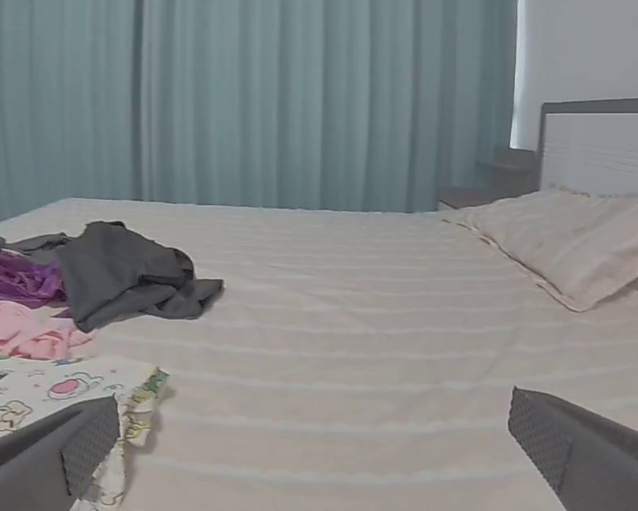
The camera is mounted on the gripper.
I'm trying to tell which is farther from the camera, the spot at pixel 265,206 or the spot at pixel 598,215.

the spot at pixel 265,206

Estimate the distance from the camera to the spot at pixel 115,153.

about 1.816 m

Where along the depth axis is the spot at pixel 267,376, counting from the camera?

about 0.553 m

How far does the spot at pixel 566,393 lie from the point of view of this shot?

about 0.510 m

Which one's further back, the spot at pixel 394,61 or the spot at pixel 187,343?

the spot at pixel 394,61

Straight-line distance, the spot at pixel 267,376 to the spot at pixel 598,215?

about 0.934 m

